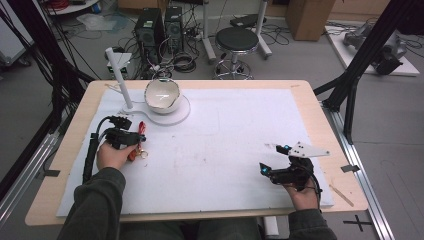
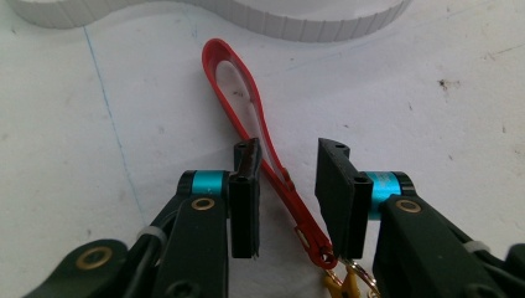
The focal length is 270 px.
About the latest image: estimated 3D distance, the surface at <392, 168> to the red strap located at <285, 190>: 5.5 cm.
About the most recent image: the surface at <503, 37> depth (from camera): 16.6 cm.
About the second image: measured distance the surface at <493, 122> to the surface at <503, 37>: 6.5 cm.
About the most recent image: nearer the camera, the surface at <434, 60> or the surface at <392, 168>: The surface at <392, 168>.
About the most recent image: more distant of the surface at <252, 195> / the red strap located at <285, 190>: The red strap located at <285, 190>.
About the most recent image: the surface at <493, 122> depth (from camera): 14.3 cm.
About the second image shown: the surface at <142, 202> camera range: 11.3 cm.
